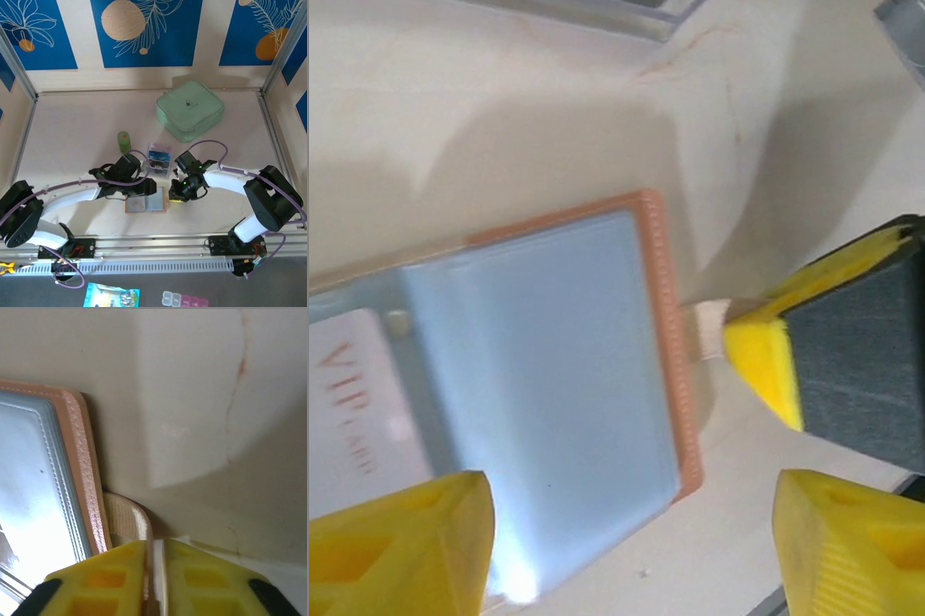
What is the lateral distance, with direction, from the gripper tips to the credit cards at 309,414?
(A) right by 3 in (B) left by 3 in

(B) left by 3 in

I'd like the distance from the camera to the credit cards at 309,414.
(A) 2 in (B) 10 in (C) 5 in

(C) 5 in

